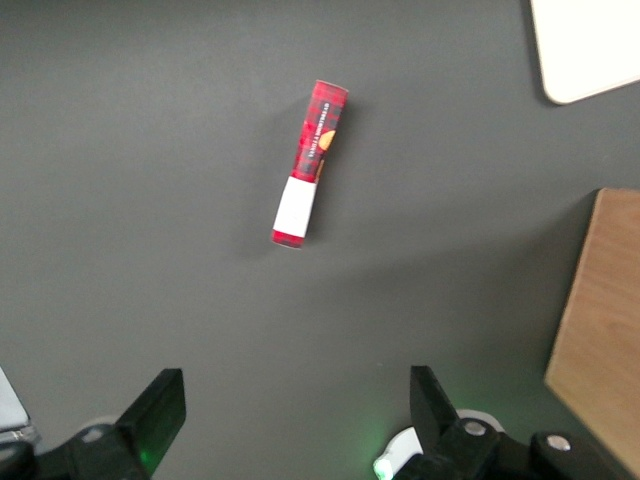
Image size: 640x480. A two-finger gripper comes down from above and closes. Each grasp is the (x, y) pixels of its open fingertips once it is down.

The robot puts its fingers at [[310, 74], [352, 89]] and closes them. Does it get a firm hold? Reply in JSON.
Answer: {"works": false, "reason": "off_balance"}

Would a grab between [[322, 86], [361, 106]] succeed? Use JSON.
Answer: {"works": false, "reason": "finger_hits_object"}

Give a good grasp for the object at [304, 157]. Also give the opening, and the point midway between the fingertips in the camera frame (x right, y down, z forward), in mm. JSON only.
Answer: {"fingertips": [[286, 161], [326, 173]], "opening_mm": 56, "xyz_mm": [-21, -103, 515]}

